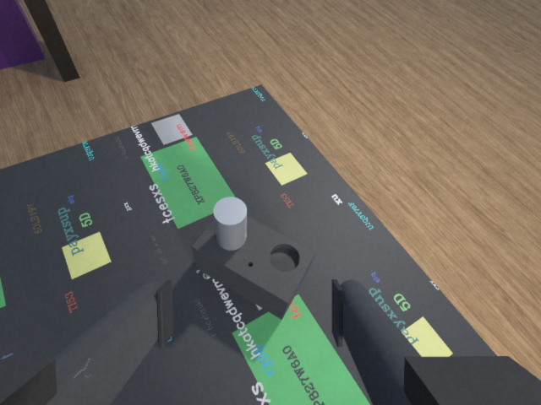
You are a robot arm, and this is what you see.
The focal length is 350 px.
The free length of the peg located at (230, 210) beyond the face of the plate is 5.5 cm.
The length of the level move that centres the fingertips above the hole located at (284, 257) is 12.0 cm.
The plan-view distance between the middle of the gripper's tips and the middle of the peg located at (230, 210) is 13.8 cm.
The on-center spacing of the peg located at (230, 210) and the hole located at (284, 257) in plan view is 6.3 cm.
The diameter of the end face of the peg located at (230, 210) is 3.3 cm.
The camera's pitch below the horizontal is 56 degrees.
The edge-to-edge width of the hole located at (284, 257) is 3.3 cm.
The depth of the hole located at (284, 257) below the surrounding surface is 0.9 cm.
